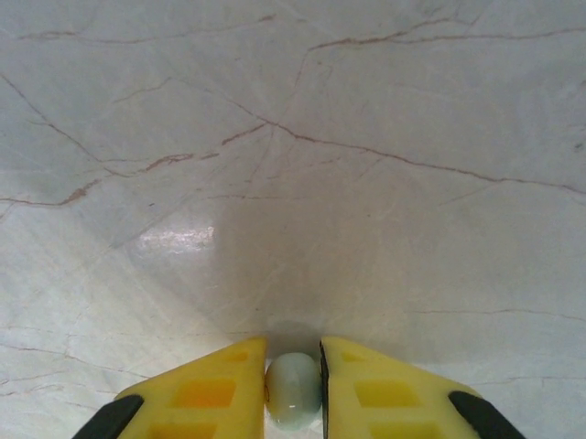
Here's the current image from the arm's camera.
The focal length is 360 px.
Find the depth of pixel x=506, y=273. 7.8 centimetres
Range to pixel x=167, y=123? 7.0 centimetres
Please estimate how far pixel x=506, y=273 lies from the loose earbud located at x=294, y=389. 5.4 centimetres
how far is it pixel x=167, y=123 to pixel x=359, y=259 4.9 centimetres
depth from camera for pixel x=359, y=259 8.0 centimetres
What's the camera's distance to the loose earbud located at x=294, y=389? 8.4 centimetres
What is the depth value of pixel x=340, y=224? 7.6 centimetres
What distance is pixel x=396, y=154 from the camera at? 6.8 centimetres
